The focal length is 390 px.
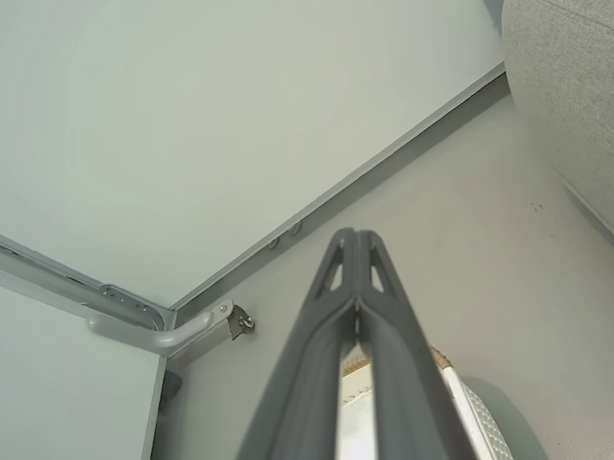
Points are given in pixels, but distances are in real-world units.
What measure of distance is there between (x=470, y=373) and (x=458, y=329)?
61 millimetres

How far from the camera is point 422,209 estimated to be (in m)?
0.70

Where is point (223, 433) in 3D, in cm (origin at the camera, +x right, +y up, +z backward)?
(-15.4, -37.9, -76.7)

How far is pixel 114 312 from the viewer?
91.4cm

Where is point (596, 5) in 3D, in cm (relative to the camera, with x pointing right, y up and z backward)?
(19.3, 15.0, -23.3)

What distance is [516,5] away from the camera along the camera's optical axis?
1.060 ft

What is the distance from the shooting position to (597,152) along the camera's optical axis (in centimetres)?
26.5

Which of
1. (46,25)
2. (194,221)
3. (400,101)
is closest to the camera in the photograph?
(46,25)

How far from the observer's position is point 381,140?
72.6 cm

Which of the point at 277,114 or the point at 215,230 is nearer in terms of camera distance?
the point at 277,114

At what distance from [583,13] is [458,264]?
404 mm

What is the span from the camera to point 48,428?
66.3cm

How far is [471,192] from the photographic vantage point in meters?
0.64

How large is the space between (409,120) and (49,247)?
2.485 feet

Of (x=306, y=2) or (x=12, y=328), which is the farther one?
(x=12, y=328)

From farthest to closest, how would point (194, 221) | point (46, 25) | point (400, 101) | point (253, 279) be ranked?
point (253, 279)
point (194, 221)
point (400, 101)
point (46, 25)

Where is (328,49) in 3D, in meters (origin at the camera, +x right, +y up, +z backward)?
(0.034, 0.287, -0.606)

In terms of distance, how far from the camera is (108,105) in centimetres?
64.1

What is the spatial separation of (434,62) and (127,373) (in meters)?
0.82

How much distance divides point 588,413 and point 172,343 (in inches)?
29.53

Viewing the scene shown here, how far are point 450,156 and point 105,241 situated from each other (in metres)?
0.71

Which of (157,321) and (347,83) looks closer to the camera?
(347,83)

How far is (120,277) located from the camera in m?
0.91
